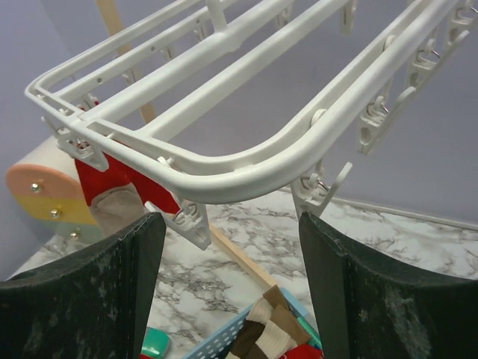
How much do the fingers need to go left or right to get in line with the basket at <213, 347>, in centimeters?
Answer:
About 3.7 cm left.
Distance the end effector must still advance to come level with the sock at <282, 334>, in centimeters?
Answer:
2.5 cm more.
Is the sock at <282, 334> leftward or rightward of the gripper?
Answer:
I'm going with right.
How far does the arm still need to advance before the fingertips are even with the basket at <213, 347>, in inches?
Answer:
Roughly 0.5 in.
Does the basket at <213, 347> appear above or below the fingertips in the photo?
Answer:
The basket at <213, 347> appears below the fingertips in the photo.
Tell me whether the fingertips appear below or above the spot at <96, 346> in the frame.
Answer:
In the frame, the fingertips are above the spot at <96, 346>.
